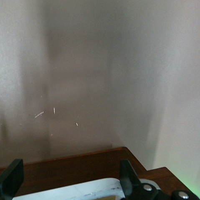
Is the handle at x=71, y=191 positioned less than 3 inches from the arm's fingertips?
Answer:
Yes
